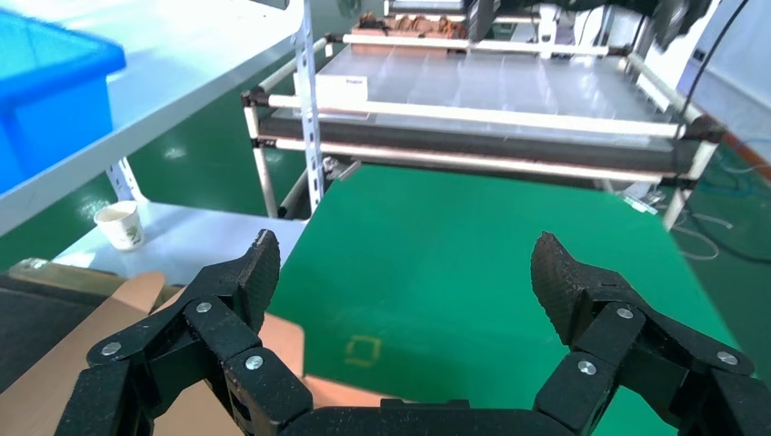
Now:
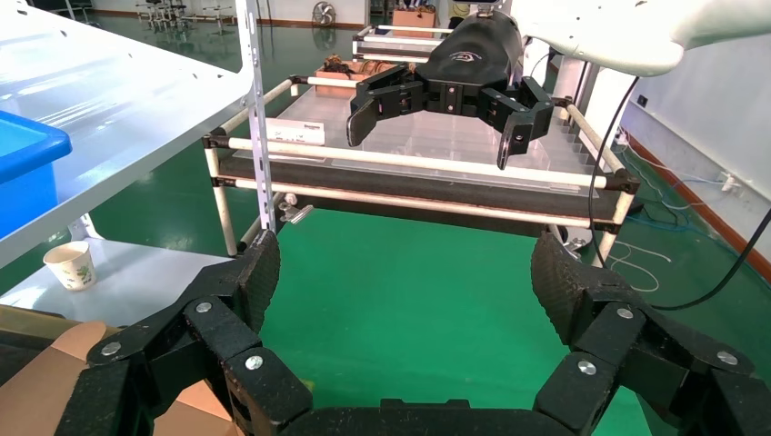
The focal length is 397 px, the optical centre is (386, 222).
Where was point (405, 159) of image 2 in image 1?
[455, 112]
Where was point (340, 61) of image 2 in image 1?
[375, 18]
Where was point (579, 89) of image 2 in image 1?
[636, 40]
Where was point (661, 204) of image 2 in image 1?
[719, 168]
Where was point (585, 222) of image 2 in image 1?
[656, 178]
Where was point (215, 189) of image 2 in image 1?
[255, 150]
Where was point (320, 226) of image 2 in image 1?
[368, 184]
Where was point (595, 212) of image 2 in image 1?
[669, 165]
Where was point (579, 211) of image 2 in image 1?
[650, 164]
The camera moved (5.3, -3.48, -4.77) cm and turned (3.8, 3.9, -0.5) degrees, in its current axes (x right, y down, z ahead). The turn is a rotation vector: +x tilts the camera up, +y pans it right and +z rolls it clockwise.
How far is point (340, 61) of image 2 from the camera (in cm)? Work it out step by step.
In image 1: (375, 18)
Lens distortion: small
With the camera's turn undone = (375, 18) rotated by (-3.8, -3.9, 0.5) degrees = (350, 49)
Shift in y = 49 − 61 = -12 px
Pixels from centre = 49 − 222 = -173 px
Depth = (focal length × move down − pixels from centre × move ahead) ÷ shift = (397 × (-3.48) − (-173) × (-4.77)) ÷ (-12) = (-1381.56 − 825.21) ÷ (-12) = -2206.77 ÷ (-12) = 183.9 cm
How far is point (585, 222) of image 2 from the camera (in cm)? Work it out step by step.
In image 1: (656, 178)
Lens distortion: small
With the camera's turn undone = (656, 178) rotated by (-3.8, -3.9, 0.5) degrees = (617, 208)
Shift in x = 617 − 585 = 32 px
Pixels from centre = 617 − 386 = 231 px
Depth = (focal length × move right − pixels from centre × move ahead) ÷ shift = (397 × 5.3 − 231 × (-4.77)) ÷ 32 = (2104.1 − (-1101.87)) ÷ 32 = 3205.97 ÷ 32 = 100.2 cm
